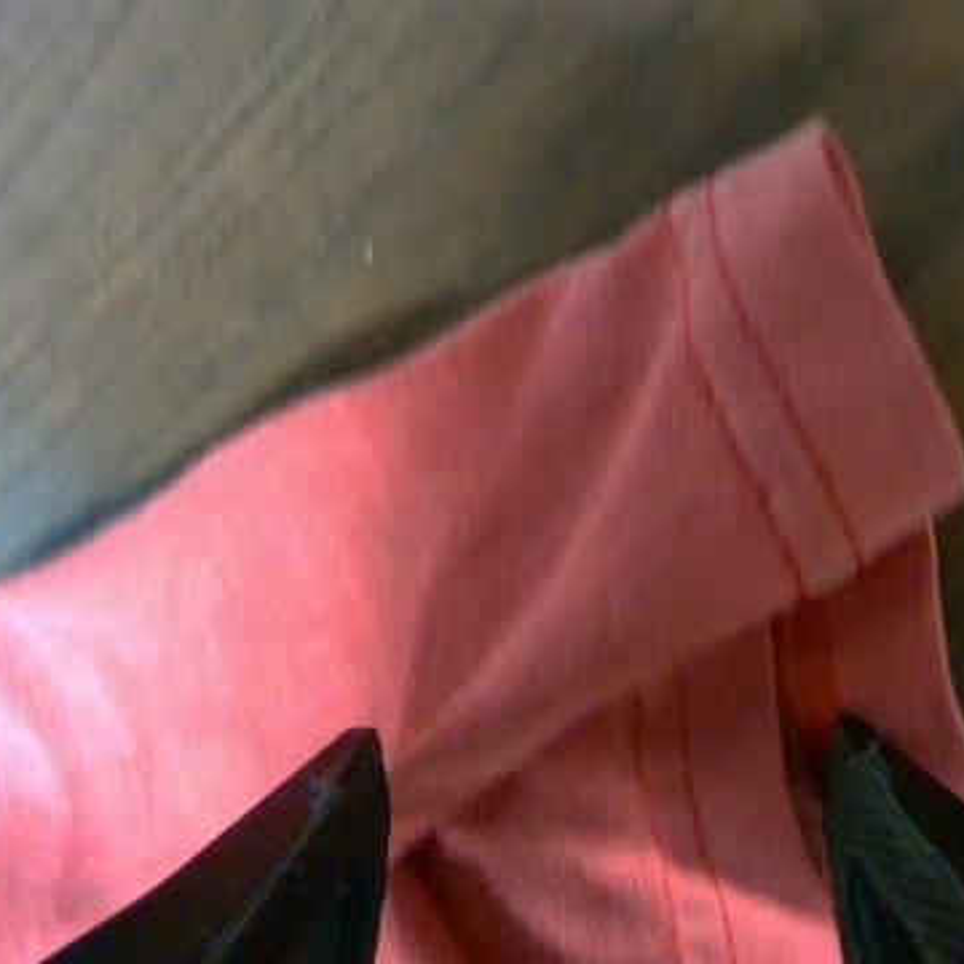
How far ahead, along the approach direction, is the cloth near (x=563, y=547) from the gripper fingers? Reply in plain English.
Looking down the gripper's axis, the fingertips are behind the cloth near (x=563, y=547) by 2 cm.

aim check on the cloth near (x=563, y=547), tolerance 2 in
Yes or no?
Yes.

